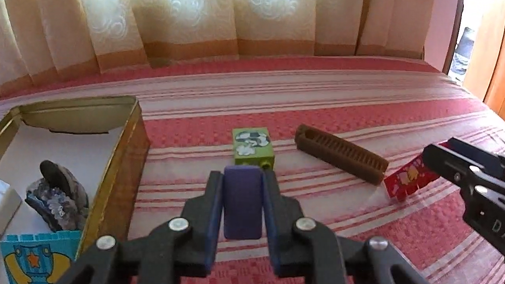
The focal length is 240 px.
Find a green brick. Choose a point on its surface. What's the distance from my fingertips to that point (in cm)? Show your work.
Where the fingertips would meet: pixel (241, 180), depth: about 13.1 cm
Green brick: pixel (252, 147), depth: about 18.9 cm
Forward = object depth - fingertip depth = 18.9 - 13.1 = 5.8 cm
Right of the fingertips: about 0.9 cm
Down from the fingertips: about -1.2 cm
Straight-line distance = sqrt(forward^2 + right^2 + down^2) = sqrt(5.8^2 + 0.9^2 + (-1.2)^2) = 6.0 cm
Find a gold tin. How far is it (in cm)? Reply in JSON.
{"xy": [119, 164], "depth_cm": 15.4}
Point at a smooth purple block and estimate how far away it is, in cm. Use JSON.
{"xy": [242, 202], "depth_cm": 11.3}
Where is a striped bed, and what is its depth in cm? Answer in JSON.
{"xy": [366, 101], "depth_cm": 31.3}
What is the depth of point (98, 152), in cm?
21.2
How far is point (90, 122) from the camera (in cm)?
22.7
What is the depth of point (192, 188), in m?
0.191
